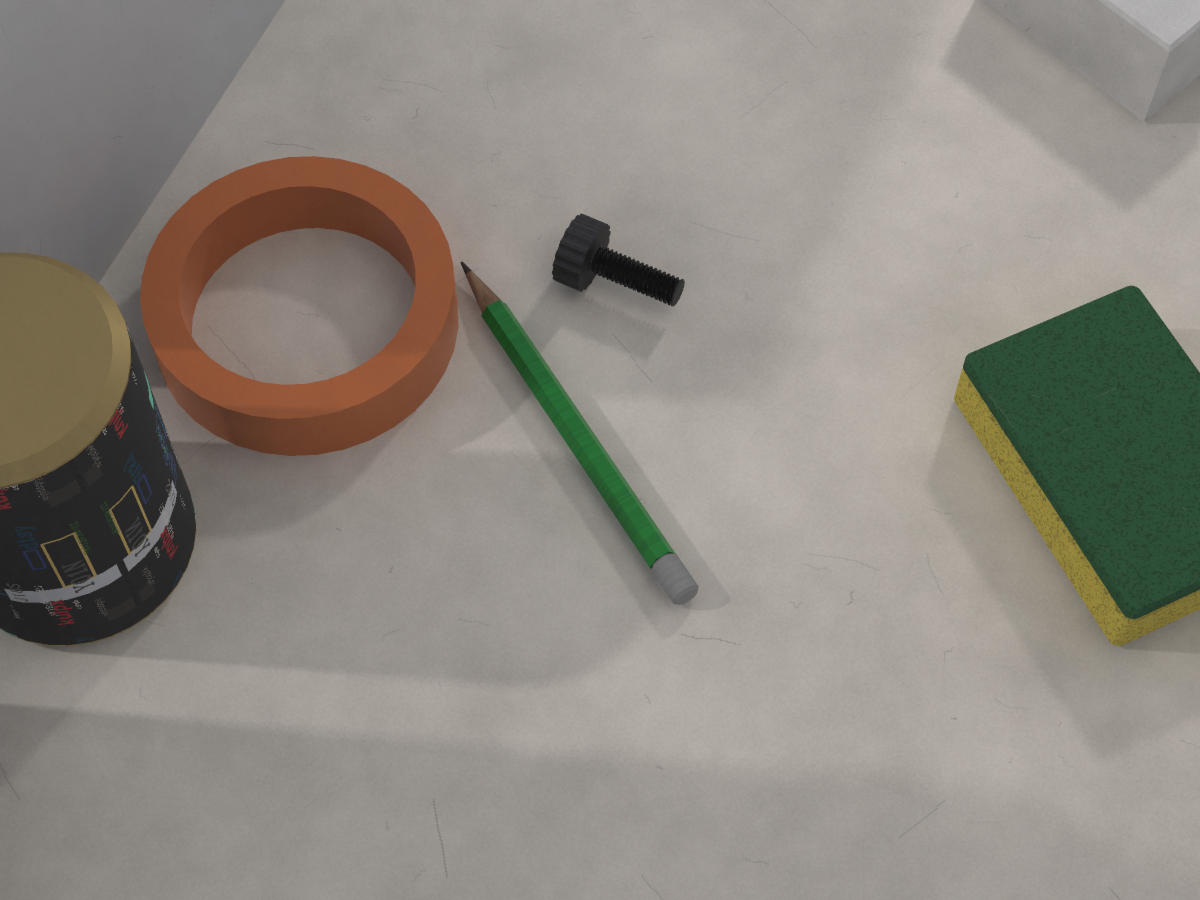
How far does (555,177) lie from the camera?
0.718 meters

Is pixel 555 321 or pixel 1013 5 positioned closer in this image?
pixel 555 321

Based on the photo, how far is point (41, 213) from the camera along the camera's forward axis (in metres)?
0.644

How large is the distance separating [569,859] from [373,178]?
23.5 cm

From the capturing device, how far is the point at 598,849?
603 mm

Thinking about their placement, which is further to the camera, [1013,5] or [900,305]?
[1013,5]

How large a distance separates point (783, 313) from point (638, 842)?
188 mm

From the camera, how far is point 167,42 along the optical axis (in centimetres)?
68.1

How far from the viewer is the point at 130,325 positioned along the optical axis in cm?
68.9

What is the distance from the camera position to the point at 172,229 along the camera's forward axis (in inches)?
26.71

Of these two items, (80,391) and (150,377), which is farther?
(150,377)

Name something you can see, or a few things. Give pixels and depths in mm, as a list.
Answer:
- bolt (595,258): 683 mm
- pencil (584,444): 657 mm

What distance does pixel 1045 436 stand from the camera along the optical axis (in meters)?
0.637

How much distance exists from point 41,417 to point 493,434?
16.7 centimetres

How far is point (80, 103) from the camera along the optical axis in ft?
2.106

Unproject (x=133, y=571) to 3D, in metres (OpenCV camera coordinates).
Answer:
(-0.136, 0.035, 0.609)

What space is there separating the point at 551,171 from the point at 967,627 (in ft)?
0.704

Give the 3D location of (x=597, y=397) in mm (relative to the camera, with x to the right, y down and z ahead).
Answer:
(-1, -17, 675)
